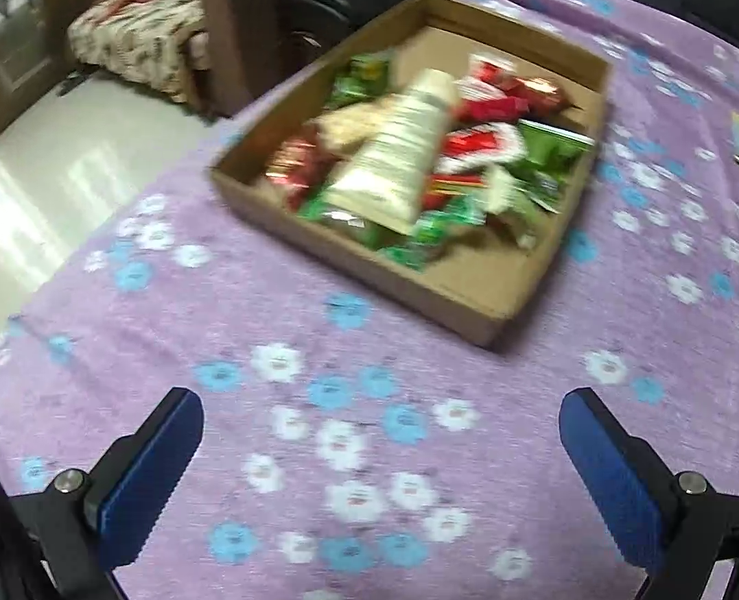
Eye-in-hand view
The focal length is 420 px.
- Check which of the long cream-coloured pack at pixel (395, 153) and the spot at pixel (377, 502) is farther from the camera. Answer in a sentence.
- Seen from the camera, of the long cream-coloured pack at pixel (395, 153) and the spot at pixel (377, 502) the further one is the long cream-coloured pack at pixel (395, 153).
- Would the snacks at pixel (457, 164) be farther from the viewpoint than the purple flowered cloth at pixel (522, 369)? Write 1 for yes and 0 for no.
- 1
- depth from camera for the spot at pixel (693, 368)
Round it. Answer in a sentence.
- The spot at pixel (693, 368) is at a depth of 20 cm.
